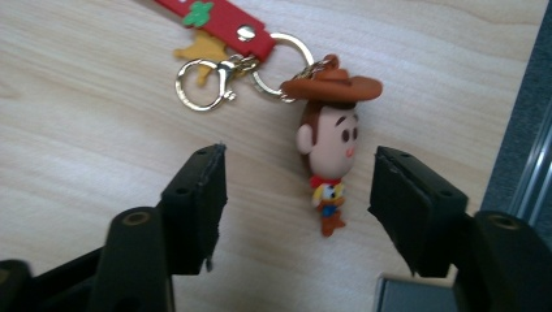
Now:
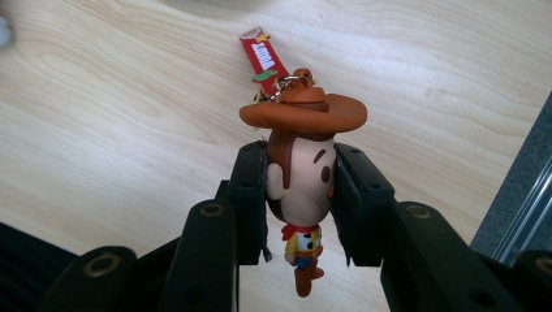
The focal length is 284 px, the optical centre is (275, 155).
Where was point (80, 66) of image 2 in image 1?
out of view
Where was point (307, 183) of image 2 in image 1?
moved
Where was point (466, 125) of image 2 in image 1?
[443, 17]
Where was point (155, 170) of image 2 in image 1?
out of view
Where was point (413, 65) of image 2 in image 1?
out of view
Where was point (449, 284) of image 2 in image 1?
on the gripper
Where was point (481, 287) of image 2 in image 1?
on the gripper
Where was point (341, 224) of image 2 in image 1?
on the gripper
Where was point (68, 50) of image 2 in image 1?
out of view
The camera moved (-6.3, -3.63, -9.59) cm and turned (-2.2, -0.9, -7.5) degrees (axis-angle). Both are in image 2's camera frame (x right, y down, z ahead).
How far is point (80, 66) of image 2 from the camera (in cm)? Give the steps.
Same point in image 1: out of view, so can't triangulate
Depth ≈ 22.1 cm
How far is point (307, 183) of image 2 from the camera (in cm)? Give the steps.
Same point in image 1: it moved, so can't triangulate
Depth ≈ 8.7 cm
